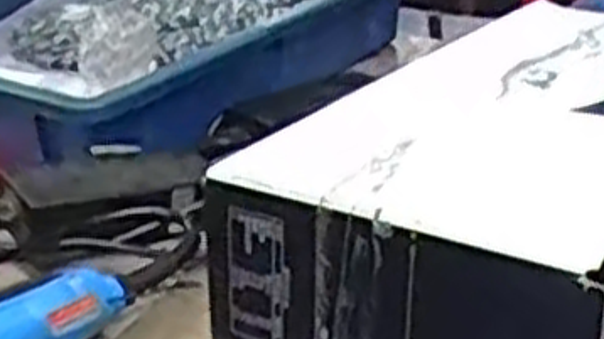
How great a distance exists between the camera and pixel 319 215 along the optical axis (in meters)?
0.397

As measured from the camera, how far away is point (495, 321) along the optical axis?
0.365 m

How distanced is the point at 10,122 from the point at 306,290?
1.507 ft

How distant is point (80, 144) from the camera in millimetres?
798

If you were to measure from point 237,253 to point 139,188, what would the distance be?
327 millimetres

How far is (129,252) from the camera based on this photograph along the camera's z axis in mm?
702

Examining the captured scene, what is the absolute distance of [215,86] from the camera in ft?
2.892

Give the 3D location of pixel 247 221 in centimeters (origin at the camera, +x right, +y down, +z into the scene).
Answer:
(-1.9, 1.8, 41.5)

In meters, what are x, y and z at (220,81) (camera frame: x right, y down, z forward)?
(-0.059, -0.063, 0.886)

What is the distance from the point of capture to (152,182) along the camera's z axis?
743 mm

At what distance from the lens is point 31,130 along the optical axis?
31.89 inches

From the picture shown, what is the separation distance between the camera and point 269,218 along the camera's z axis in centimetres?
40.9

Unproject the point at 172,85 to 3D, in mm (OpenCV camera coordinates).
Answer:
(-87, -57, 833)

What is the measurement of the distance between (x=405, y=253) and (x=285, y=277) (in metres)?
0.050

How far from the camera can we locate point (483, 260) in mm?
364
